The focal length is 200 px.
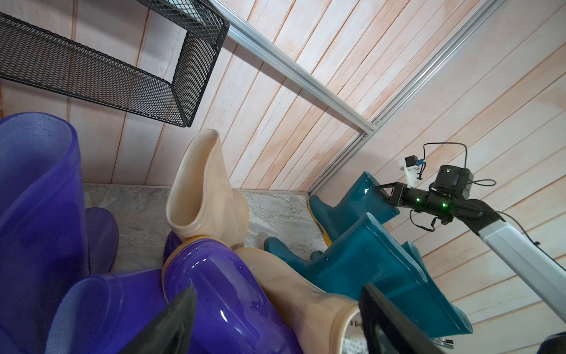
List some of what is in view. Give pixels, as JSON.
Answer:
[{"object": "beige boot", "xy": [306, 294]}]

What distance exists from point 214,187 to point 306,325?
0.626 feet

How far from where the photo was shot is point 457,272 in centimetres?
62.8

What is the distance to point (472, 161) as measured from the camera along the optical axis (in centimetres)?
61.5

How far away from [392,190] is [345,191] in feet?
0.906

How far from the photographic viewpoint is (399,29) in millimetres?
528

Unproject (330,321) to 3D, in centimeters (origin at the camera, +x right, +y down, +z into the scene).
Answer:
(4.8, 12.1, 18.2)

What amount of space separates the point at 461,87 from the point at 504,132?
0.176 m

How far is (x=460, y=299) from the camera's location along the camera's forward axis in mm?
619

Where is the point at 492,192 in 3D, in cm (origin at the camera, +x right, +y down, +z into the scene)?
(63.5, 3.1, 58.3)

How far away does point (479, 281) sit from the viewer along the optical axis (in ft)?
1.952

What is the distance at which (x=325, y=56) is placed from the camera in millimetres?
484

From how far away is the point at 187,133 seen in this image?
0.448m

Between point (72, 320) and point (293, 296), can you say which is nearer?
point (72, 320)

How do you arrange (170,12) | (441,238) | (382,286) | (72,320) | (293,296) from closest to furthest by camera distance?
(72,320)
(170,12)
(293,296)
(382,286)
(441,238)

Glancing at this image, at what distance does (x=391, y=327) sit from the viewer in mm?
68

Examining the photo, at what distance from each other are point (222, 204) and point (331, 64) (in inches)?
17.20

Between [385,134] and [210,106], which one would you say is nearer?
[210,106]
